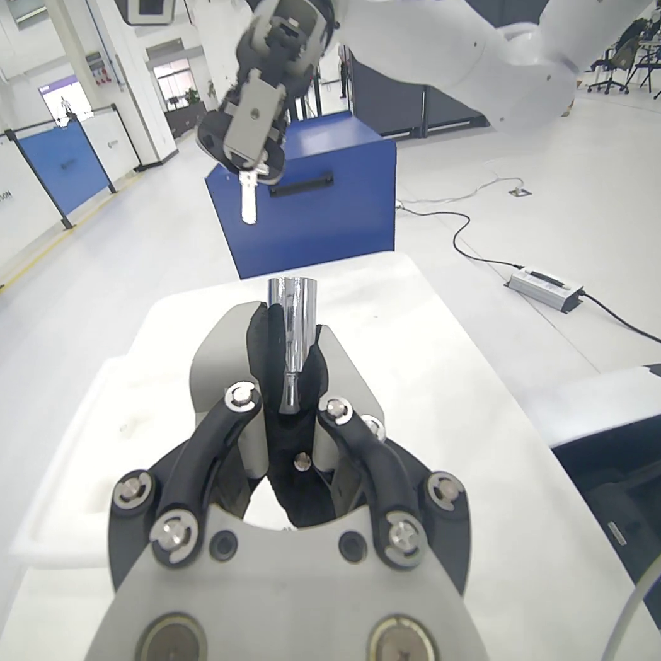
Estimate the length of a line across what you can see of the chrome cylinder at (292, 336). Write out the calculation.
Physical size ≈ 5.0 cm
Edges: (292, 276), (292, 413)
Size in the image = 413 - 276 = 137 px
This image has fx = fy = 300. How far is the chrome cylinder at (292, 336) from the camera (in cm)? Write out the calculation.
Distance from the camera = focal length × physical size / size in the image = 300 × 5.0 / 137 = 10.9 cm
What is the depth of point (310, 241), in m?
0.72
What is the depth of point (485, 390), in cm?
37.7
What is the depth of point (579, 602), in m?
0.21
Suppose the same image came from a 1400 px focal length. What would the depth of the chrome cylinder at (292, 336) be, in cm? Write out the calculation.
Distance from the camera = focal length × physical size / size in the image = 1400 × 5.0 / 137 = 51.1 cm
